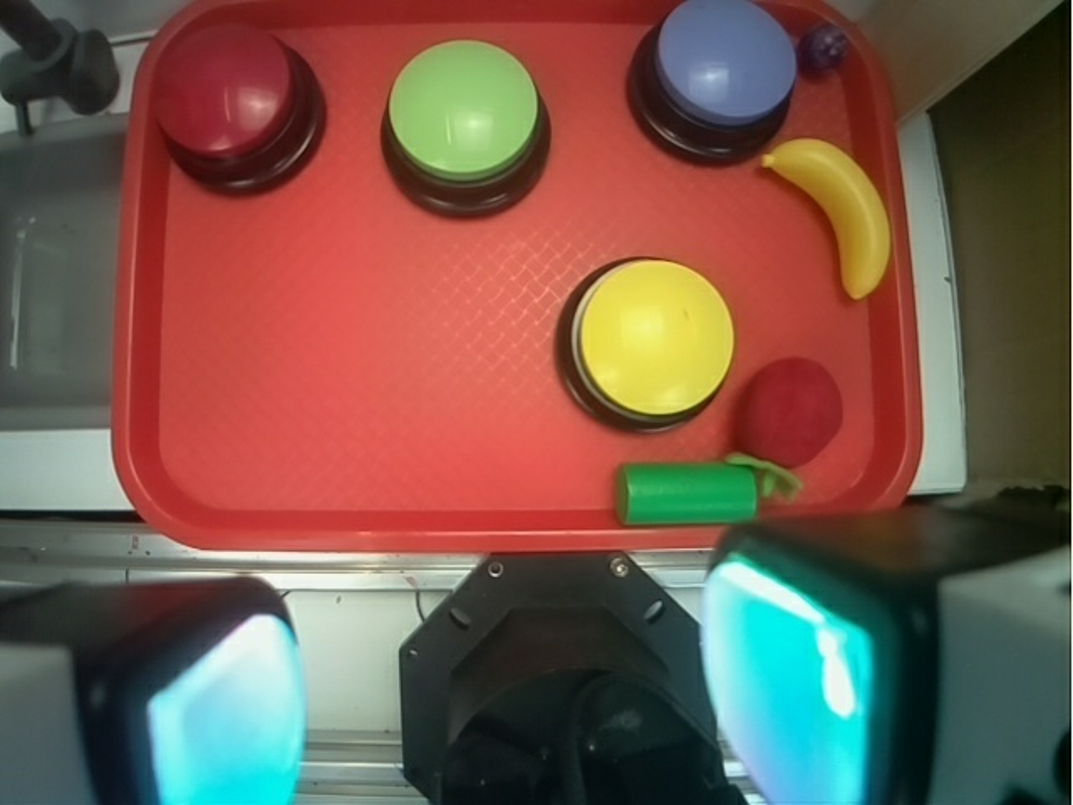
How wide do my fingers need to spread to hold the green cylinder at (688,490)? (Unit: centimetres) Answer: Roughly 2.7 centimetres.
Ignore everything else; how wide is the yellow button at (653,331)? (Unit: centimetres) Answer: Somewhere near 7.2 centimetres.
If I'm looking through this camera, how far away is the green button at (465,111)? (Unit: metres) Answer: It's about 0.256 metres away.
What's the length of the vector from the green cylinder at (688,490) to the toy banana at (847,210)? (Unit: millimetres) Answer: Somewhere around 168 millimetres.
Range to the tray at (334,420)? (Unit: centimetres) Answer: It's 27.8 centimetres away.
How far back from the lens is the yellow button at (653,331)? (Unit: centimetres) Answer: Estimated at 24.4 centimetres.
